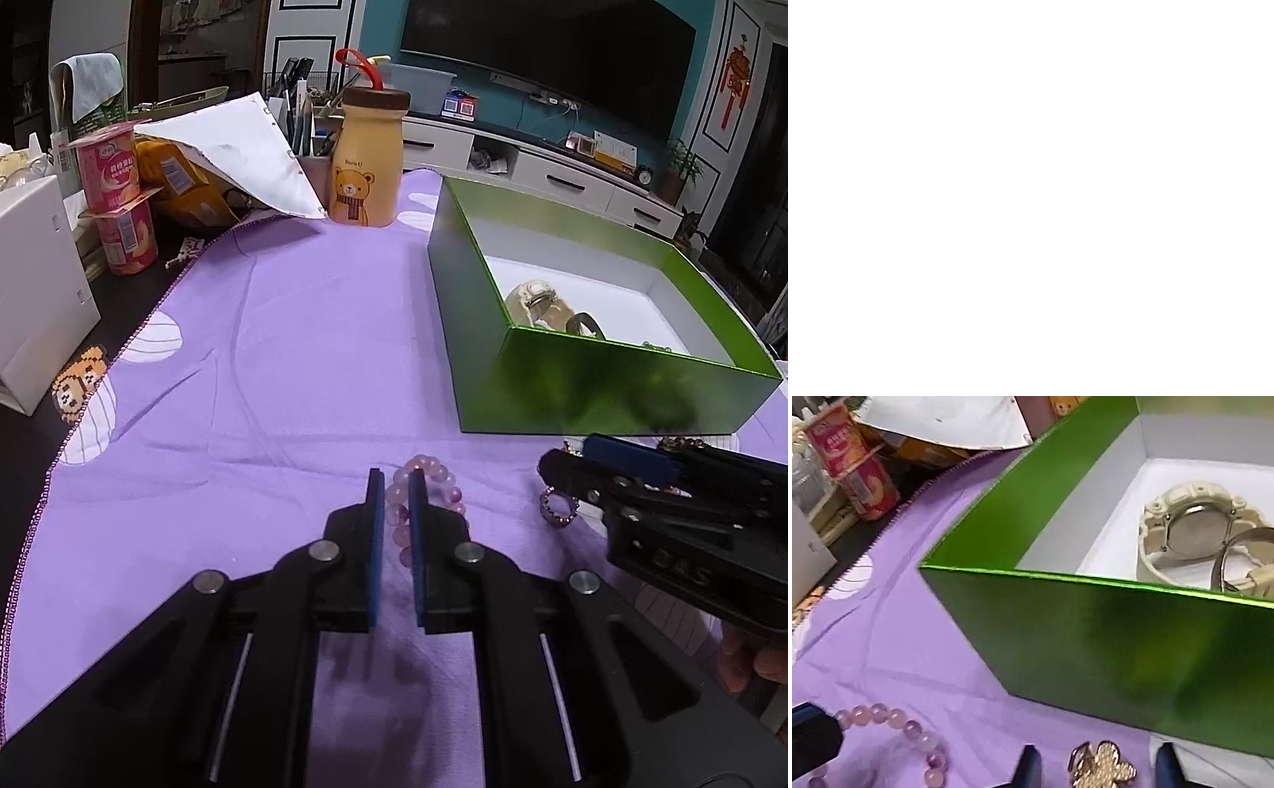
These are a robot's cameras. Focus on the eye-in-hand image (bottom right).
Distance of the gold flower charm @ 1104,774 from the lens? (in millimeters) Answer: 113 mm.
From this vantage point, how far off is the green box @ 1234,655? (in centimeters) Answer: Depth: 7.9 cm.
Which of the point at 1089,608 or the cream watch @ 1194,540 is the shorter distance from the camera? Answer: the point at 1089,608
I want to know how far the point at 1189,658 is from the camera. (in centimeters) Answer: I'd say 8.8 cm.
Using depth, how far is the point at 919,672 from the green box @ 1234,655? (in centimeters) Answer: I'd say 15.5 cm.
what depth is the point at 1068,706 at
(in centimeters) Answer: That's 14.5 cm.
